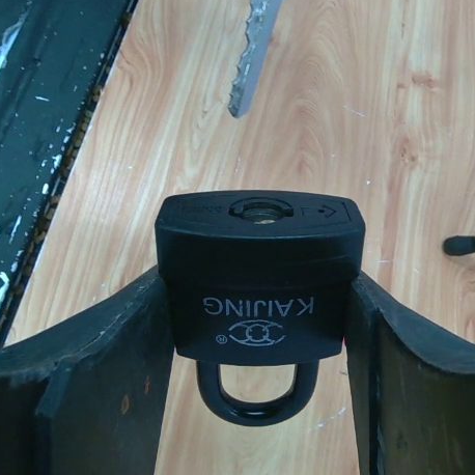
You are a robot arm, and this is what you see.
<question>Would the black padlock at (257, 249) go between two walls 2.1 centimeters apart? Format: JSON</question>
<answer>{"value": false}</answer>
